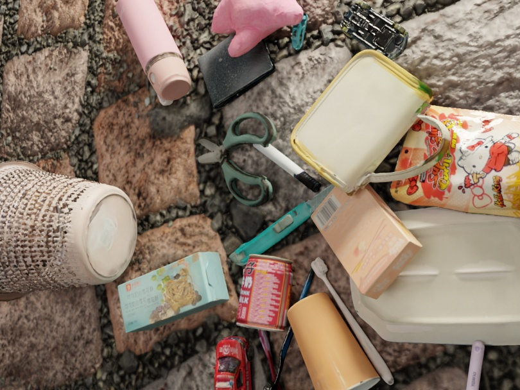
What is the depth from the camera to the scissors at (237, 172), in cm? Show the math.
Opposite edges: (250, 112), (250, 206)
True span parallel to the image plane ≈ 13.9 cm
Apparent span = 206 − 112 = 94 px
Focal length ≈ 590 px
Depth = focal length × true span ÷ apparent span = 590 × 13.9 ÷ 94 = 87.2 cm
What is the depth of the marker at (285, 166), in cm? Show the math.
Opposite edges: (258, 144), (320, 190)
True span parallel to the image plane ≈ 10.8 cm
Apparent span = √((320 − 258)² + (190 − 144)²) = 77 px
Depth = focal length × true span ÷ apparent span = 590 × 10.8 ÷ 77 = 82.8 cm
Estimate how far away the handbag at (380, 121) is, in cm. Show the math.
Opposite edges: (417, 78), (331, 183)
True span parallel to the image plane ≈ 16.7 cm
Apparent span = √((417 − 331)² + (183 − 78)²) = 136 px
Depth = focal length × true span ÷ apparent span = 590 × 16.7 ÷ 136 = 72.4 cm
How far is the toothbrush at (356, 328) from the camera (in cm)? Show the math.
Opposite edges: (314, 259), (390, 384)
True span parallel to the image plane ≈ 18.4 cm
Apparent span = √((390 − 314)² + (384 − 259)²) = 146 px
Depth = focal length × true span ÷ apparent span = 590 × 18.4 ÷ 146 = 74.4 cm
